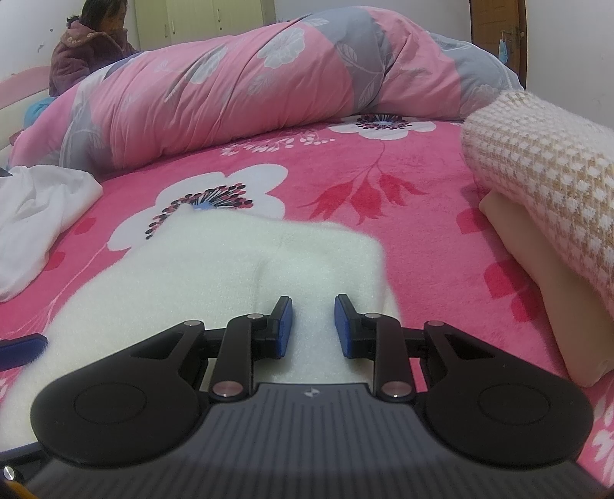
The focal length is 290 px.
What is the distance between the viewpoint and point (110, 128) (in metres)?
0.45

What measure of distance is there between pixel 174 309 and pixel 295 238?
0.08 m

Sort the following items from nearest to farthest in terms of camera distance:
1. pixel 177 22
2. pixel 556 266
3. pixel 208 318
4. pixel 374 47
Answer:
1. pixel 208 318
2. pixel 556 266
3. pixel 374 47
4. pixel 177 22

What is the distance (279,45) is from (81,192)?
18.89 inches

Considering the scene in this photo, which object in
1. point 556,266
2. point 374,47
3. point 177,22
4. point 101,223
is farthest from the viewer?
point 177,22

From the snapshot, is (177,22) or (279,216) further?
(177,22)

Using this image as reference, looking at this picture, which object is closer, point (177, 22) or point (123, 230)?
point (123, 230)

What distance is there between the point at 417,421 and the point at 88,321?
0.16 metres

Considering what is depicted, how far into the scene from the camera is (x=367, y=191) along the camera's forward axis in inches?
13.53

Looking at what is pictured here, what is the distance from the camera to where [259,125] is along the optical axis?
53.3cm

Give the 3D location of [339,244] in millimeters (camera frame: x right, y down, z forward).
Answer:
(15, 3, 166)

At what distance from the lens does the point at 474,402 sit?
0.153 ft

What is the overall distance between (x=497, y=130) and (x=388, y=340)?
230mm

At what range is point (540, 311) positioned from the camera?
169mm

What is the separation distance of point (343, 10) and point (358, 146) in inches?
14.00

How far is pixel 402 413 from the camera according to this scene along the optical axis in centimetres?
4.8

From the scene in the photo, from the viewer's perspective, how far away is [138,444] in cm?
3.4

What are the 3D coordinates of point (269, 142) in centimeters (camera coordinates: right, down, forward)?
(-8.2, -18.2, 51.4)

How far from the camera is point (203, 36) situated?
5.127 ft

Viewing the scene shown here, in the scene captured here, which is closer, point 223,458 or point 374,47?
point 223,458

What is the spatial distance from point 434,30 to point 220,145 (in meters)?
2.26

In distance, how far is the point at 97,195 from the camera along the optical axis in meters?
0.43

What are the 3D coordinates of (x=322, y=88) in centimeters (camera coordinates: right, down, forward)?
(1.9, -29.6, 50.7)
